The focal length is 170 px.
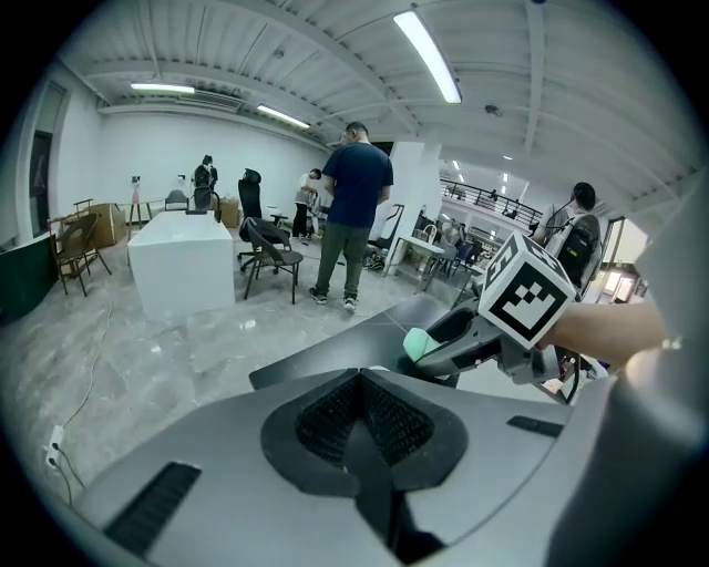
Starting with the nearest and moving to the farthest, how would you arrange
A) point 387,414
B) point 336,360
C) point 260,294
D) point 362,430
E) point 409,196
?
1. point 387,414
2. point 362,430
3. point 336,360
4. point 260,294
5. point 409,196

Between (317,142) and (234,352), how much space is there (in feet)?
17.525

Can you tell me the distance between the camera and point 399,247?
9.429ft

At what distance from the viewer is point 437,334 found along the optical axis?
0.815 feet

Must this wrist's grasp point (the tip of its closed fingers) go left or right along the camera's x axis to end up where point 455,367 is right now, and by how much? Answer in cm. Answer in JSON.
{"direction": "right", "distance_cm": 10.4}

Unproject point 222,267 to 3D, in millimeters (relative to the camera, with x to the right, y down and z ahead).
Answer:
(-1011, -151, 1050)

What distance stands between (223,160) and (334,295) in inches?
171.67

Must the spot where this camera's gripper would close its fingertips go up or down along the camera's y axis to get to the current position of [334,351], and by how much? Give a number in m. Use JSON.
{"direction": "down", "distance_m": 0.033}

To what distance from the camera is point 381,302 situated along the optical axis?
80.88 inches

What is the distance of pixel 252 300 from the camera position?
4.470ft

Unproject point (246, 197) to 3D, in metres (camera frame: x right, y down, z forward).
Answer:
(-1.247, -1.014, 1.550)

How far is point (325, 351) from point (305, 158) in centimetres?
560.5

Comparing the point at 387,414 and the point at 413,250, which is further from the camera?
the point at 413,250

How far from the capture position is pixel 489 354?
0.472ft

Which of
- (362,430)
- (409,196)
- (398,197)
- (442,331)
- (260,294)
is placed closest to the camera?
(362,430)

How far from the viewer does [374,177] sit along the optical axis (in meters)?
1.149

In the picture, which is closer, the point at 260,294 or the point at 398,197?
the point at 260,294

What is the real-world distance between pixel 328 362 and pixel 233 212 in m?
4.332

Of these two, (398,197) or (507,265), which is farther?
(398,197)

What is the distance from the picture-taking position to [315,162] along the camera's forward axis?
4282 mm

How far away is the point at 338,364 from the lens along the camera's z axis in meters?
0.196

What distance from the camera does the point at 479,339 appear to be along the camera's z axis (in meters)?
0.142

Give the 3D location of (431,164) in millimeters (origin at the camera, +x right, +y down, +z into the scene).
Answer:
(1298, -2167, 2411)

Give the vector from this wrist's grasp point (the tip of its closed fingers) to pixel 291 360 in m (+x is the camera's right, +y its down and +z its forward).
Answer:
(-0.086, 0.033, 0.072)

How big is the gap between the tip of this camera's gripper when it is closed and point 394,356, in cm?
14.6

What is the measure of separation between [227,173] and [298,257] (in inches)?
153.53

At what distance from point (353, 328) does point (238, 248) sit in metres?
2.820
